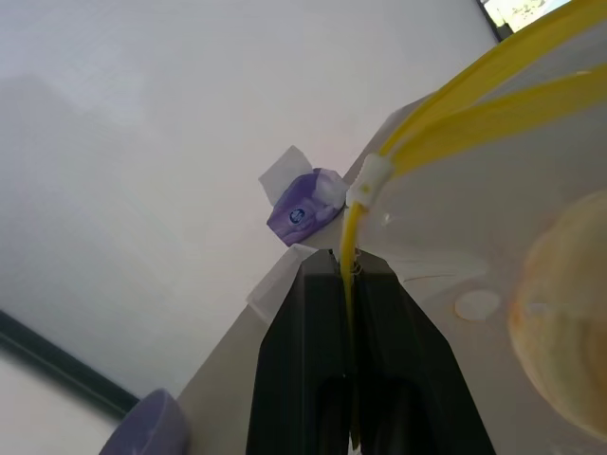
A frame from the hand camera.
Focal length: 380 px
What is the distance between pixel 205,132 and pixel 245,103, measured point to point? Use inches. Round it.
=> 4
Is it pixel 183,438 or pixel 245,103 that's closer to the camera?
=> pixel 183,438
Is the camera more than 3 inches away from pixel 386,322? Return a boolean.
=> False
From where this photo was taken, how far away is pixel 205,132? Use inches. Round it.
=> 31
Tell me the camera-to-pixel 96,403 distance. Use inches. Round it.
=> 28
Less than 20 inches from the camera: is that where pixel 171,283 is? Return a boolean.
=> False
